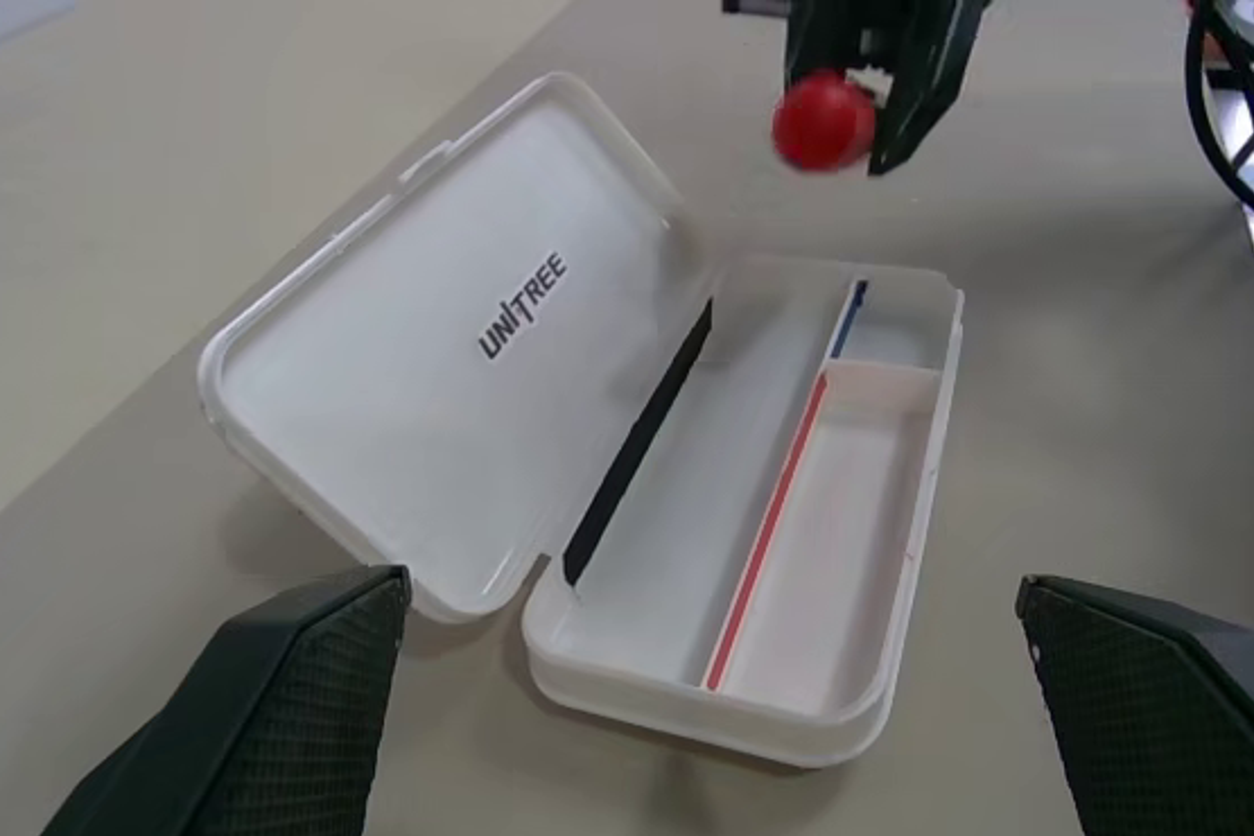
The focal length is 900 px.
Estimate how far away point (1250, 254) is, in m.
0.34
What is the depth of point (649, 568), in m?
0.24
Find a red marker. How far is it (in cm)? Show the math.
Location: (825, 114)
Edges: (773, 120), (873, 120)
Size in pixels = 873 − 773 = 100 px
Real size ≈ 2.4 cm
Depth = focal length × real size / size in pixels = 900 × 2.4 / 100 = 21.6 cm
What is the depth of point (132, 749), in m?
0.06
